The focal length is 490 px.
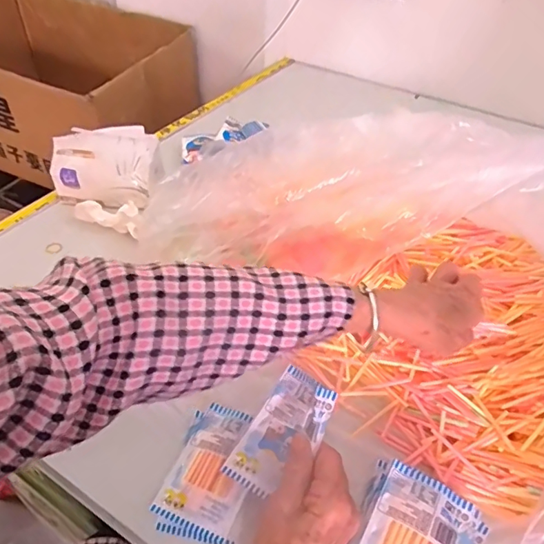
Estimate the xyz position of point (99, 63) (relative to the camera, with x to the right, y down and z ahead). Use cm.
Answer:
(-40.7, -49.0, 116.5)

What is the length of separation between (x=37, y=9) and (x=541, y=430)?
1291mm

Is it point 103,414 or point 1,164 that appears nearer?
point 103,414

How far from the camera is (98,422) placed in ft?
0.988

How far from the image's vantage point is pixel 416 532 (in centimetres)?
33.8

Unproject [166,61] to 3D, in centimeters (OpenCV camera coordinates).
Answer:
(-21.0, -41.7, 98.3)

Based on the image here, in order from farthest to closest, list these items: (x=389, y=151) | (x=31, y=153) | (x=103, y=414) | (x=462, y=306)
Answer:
(x=31, y=153)
(x=389, y=151)
(x=462, y=306)
(x=103, y=414)

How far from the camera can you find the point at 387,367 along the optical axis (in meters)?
0.482

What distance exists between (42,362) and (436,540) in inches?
11.35

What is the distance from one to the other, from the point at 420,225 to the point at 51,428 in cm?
34.1

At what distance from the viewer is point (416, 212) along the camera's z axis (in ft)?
1.463

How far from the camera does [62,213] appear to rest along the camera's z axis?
65.0 cm

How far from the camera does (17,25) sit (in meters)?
1.121

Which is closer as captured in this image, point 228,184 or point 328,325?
point 328,325

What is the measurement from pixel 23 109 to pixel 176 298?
791 mm

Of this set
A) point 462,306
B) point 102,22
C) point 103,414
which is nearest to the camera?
point 103,414

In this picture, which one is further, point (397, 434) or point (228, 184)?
point (228, 184)

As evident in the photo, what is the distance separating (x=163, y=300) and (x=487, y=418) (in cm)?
30.3

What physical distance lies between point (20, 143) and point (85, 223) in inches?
18.68

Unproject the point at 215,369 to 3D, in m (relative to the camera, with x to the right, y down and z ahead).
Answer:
(-0.039, 0.068, 0.333)

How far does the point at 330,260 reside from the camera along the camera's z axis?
0.537m

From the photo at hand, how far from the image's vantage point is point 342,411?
44.4cm

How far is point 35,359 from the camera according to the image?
9.30 inches
